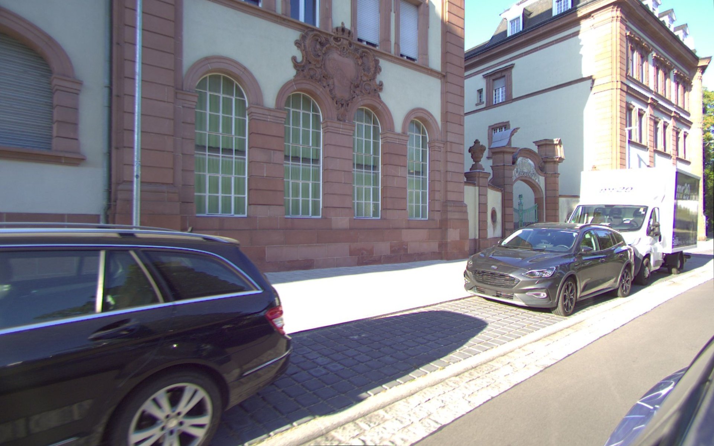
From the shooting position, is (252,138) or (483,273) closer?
(483,273)

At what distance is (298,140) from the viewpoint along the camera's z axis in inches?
438

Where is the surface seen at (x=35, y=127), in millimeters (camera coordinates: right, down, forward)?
(-6377, -1778, 7441)

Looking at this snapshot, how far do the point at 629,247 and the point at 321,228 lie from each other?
288 inches

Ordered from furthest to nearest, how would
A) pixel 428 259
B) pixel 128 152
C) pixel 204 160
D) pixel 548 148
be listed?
1. pixel 548 148
2. pixel 428 259
3. pixel 204 160
4. pixel 128 152

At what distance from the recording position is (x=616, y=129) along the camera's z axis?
2305 centimetres

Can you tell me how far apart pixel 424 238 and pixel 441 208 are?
1416 mm

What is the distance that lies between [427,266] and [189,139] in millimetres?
7355

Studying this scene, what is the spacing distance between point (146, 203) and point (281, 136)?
12.3 ft

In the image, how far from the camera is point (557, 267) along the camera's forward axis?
6044 millimetres

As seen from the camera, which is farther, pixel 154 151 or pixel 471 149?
pixel 471 149

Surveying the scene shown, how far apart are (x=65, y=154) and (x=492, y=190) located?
15.2 metres

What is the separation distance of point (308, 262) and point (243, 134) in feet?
12.6

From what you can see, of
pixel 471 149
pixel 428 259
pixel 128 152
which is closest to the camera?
pixel 128 152

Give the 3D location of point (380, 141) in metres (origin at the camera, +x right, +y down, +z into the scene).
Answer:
(0.96, -2.53, 12.49)

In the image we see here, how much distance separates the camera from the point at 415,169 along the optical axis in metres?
13.4

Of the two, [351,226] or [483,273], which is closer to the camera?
[483,273]

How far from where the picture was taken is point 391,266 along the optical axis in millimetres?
11120

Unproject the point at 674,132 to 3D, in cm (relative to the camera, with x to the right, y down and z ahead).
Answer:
(2539, -659, 2912)

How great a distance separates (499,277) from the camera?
6262mm

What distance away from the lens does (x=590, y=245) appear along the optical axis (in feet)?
21.3

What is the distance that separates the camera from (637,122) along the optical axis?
24.8 m

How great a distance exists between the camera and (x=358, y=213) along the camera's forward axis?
490 inches
